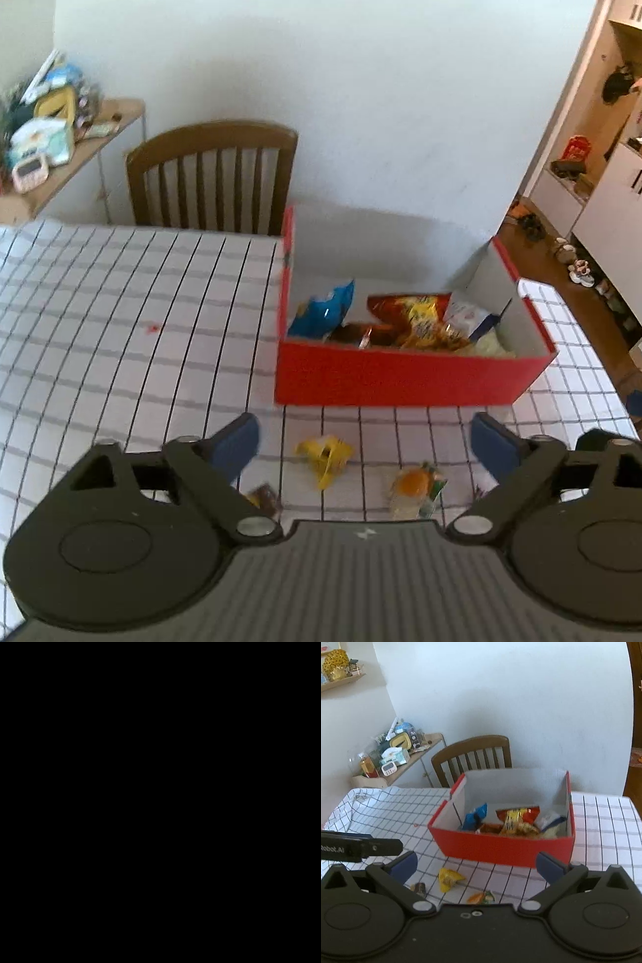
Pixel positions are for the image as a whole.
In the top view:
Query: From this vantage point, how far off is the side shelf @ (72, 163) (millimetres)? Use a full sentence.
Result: The side shelf @ (72, 163) is at a depth of 552 millimetres.
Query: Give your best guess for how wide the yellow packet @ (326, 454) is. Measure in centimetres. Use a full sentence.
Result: A grasp on the yellow packet @ (326, 454) requires a jaw opening of about 4.1 centimetres.
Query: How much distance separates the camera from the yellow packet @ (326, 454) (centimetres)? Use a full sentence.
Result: The yellow packet @ (326, 454) appears at a camera distance of 30.1 centimetres.
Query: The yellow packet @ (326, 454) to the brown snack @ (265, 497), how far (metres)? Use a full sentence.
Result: The Euclidean distance from the yellow packet @ (326, 454) to the brown snack @ (265, 497) measures 0.064 metres.
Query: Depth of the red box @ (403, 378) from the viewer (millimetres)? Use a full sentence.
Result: The depth of the red box @ (403, 378) is 339 millimetres.
